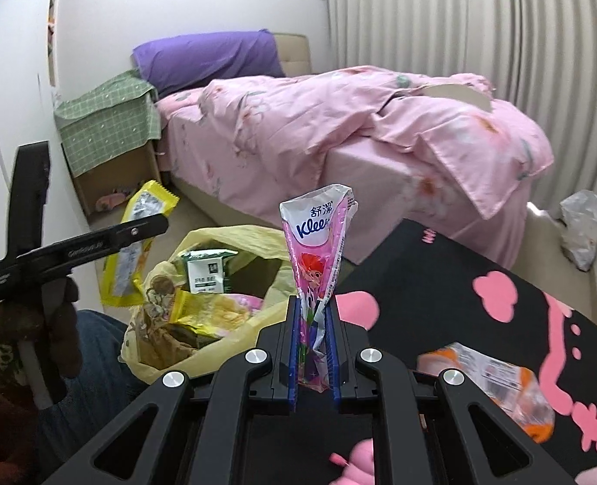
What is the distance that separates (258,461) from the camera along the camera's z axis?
0.517 feet

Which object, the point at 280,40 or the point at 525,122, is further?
the point at 280,40

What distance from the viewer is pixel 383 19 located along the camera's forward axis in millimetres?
1674

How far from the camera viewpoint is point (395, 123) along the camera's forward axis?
1.507ft

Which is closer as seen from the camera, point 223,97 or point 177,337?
point 177,337

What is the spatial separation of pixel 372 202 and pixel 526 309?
34.5cm

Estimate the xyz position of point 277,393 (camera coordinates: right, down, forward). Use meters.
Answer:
(-0.006, 0.041, 0.065)

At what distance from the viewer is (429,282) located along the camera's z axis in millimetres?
304

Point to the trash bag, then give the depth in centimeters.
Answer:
(240, 250), 39.1 centimeters

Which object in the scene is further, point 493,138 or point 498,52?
point 498,52

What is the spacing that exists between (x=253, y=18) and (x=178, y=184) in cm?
157.0

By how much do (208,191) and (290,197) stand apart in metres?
0.682

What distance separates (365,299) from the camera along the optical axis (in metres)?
0.281

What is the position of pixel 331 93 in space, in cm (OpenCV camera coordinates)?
(7.2, -33.6, 53.5)

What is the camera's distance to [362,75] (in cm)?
56.1

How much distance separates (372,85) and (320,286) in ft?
1.902

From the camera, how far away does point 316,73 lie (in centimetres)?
233.1

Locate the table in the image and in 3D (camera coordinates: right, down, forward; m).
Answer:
(440,276), at (0.182, 0.045, 0.311)

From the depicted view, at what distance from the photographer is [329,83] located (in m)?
0.556
